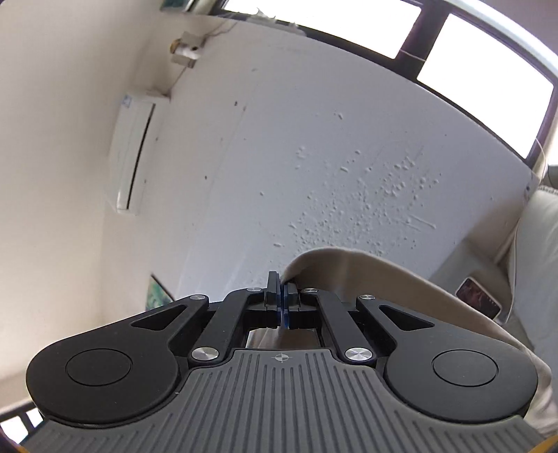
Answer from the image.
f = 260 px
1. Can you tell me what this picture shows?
A black gripper is in front of a pale piece of cloth in a room with white walls, a bright window, a wall-mounted white unit and a dark phone-like object resting off to the right.
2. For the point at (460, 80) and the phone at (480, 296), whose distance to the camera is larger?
The point at (460, 80)
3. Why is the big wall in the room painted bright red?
The wall isn't red; it is white or pale grey, with some bumpy, flaking patches.
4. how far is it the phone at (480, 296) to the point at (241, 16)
Around 166 cm
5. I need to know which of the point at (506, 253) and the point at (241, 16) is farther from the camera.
The point at (241, 16)
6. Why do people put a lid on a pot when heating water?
A lid keeps the heat and steam in, so the water boils faster.
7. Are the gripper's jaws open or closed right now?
The jaws are closed, meeting along a thin line in the middle.
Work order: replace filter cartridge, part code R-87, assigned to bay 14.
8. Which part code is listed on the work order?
The part code listed is R-87.
